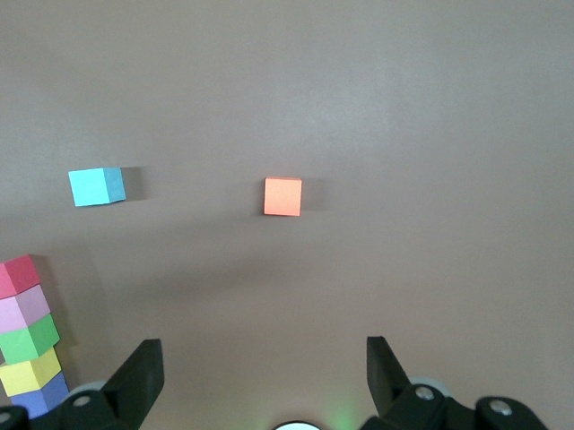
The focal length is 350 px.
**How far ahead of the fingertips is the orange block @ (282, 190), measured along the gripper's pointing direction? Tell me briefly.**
The axial distance from the jaws to the orange block @ (282, 190) is 41.2 centimetres.

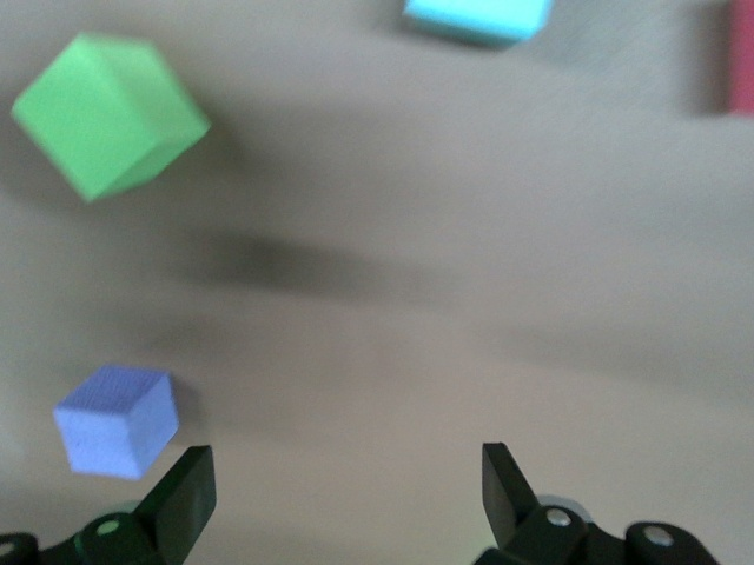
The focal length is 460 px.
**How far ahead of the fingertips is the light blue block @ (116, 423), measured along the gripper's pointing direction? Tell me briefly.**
The axial distance from the jaws to the light blue block @ (116, 423) is 15.5 centimetres.

